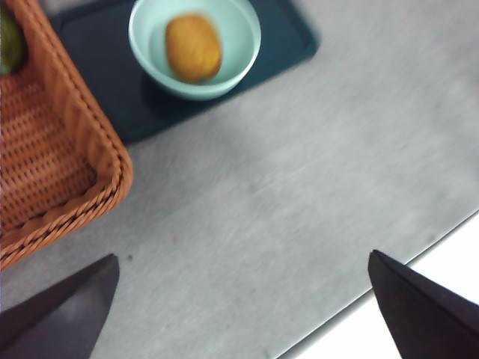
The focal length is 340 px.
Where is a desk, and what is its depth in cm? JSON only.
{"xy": [284, 209], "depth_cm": 35.7}
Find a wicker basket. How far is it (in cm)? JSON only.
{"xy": [45, 149], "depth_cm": 31.8}
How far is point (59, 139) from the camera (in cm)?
32.2
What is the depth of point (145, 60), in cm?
30.8
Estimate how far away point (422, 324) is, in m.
0.090
